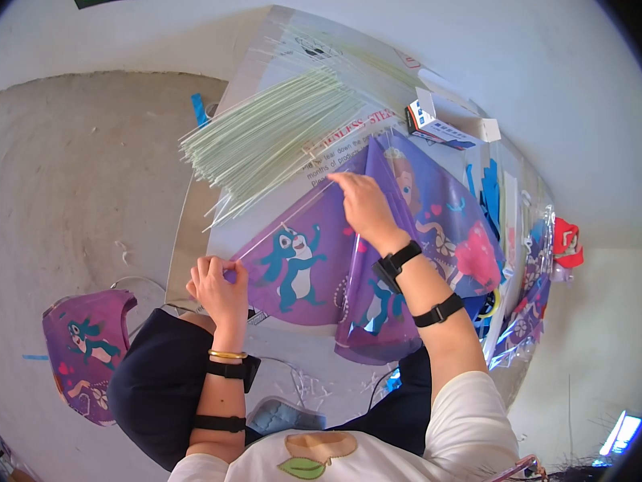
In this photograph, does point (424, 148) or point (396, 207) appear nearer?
point (396, 207)

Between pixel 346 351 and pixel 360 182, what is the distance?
339 millimetres

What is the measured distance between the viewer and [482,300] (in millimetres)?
520

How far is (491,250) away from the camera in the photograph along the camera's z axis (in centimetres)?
52.6

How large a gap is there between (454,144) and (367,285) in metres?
0.451

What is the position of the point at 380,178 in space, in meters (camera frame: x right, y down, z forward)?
(0.122, -0.127, 0.485)

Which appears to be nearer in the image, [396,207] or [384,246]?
[384,246]

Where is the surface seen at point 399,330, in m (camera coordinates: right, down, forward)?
(0.183, 0.203, 0.522)

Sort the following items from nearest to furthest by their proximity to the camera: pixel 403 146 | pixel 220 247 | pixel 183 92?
pixel 220 247
pixel 403 146
pixel 183 92

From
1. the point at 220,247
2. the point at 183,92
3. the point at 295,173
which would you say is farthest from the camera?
the point at 183,92

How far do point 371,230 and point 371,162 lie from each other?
0.179 meters

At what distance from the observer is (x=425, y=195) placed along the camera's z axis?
21.52 inches

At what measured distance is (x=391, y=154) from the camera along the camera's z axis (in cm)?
50.5

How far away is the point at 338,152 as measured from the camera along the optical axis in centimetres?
48.5

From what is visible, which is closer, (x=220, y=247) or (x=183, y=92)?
(x=220, y=247)

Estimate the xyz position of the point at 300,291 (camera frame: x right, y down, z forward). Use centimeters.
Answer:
(-3.9, 9.5, 46.1)

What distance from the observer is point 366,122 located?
20.03 inches

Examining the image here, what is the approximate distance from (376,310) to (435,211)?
28.3 centimetres

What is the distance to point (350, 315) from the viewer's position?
47.7 centimetres

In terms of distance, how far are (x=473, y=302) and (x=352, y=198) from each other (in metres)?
0.425

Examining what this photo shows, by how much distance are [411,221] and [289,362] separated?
0.753 m

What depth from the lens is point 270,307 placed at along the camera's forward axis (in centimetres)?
44.3

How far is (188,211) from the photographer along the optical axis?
15.71 inches
